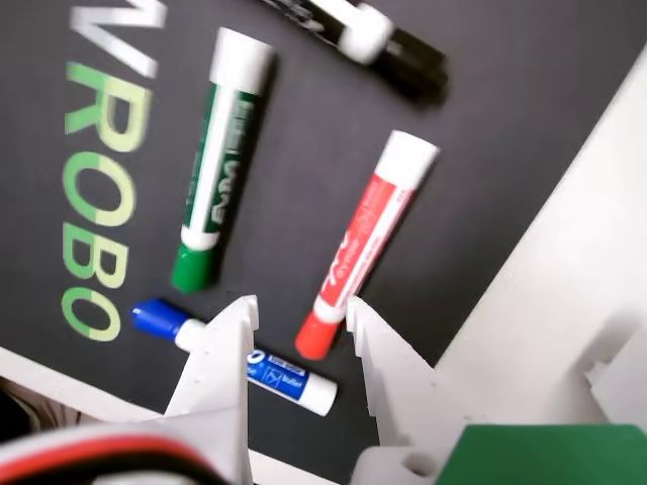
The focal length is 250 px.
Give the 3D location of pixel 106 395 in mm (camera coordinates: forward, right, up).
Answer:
(225, -191, -140)

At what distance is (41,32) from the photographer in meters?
0.122

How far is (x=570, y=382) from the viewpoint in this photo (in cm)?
14.3

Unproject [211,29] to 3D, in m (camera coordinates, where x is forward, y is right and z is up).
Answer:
(0.111, -0.047, 0.096)

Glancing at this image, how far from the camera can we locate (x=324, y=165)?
0.124 meters

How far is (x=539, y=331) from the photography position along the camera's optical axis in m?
0.135

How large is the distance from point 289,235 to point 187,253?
58 mm

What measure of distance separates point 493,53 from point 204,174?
134mm

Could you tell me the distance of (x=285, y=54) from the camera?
109 mm

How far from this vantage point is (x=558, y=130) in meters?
0.103

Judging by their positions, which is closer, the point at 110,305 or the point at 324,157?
the point at 324,157

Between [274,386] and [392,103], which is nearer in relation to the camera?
[392,103]

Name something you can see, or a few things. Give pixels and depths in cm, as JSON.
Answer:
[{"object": "blue marker", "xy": [281, 377], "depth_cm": 16.2}, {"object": "green marker", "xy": [214, 161], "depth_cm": 11.9}, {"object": "red marker", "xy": [366, 244], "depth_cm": 12.1}, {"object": "dark mat", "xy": [485, 91], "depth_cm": 10.2}]

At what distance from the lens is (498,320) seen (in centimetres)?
13.7

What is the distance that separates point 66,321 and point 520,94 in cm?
32.5

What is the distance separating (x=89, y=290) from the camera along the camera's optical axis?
18.0cm
